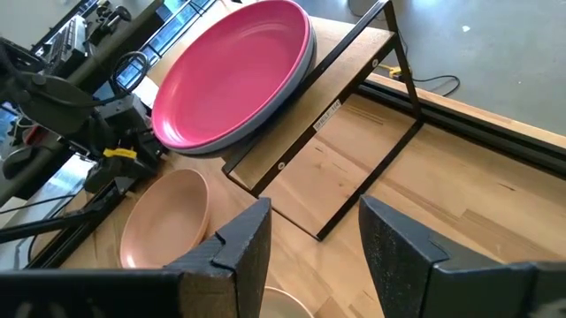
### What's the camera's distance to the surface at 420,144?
358 mm.

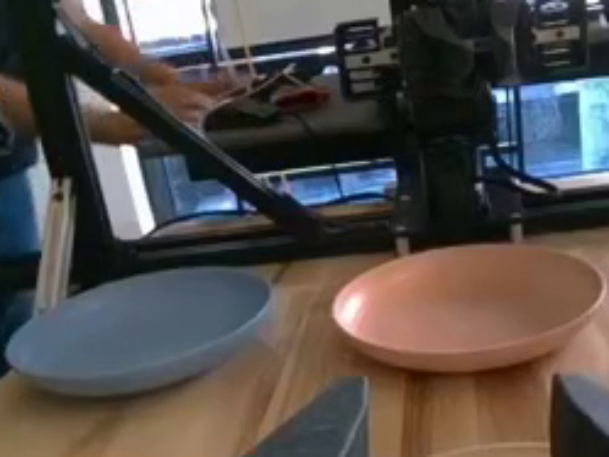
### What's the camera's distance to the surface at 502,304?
599 mm.

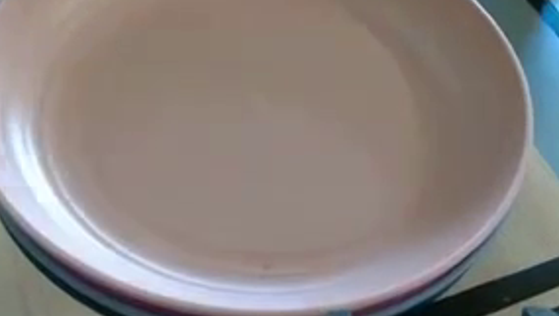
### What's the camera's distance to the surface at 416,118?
264 mm.

